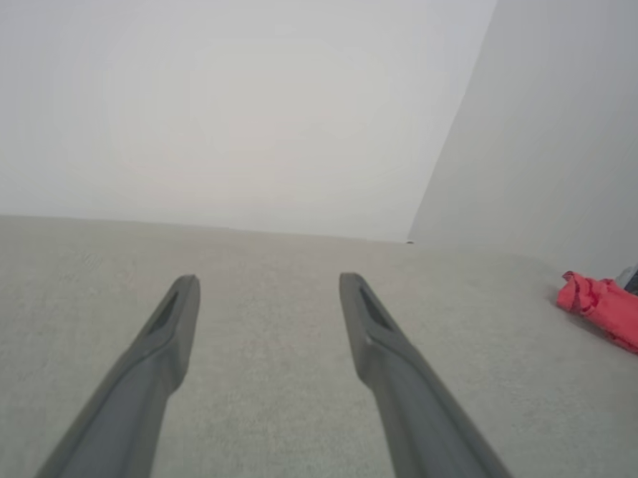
Taking depth into account, pixel (117, 178) and pixel (233, 13) are 0.35 m apart.
Taking depth into account, pixel (245, 186) and pixel (486, 210) are 0.59 m apart.
Taking depth into account, pixel (125, 144) and pixel (441, 101) are 0.61 m apart.
Checking pixel (441, 101) against pixel (486, 210), the farther from the camera turns out to be pixel (486, 210).
Relative to the camera, pixel (233, 13) sits at a depth of 0.53 m.
In camera coordinates, pixel (125, 144) has a depth of 0.57 m.
From the viewpoint of this photo, pixel (209, 288) is 0.35 m away.
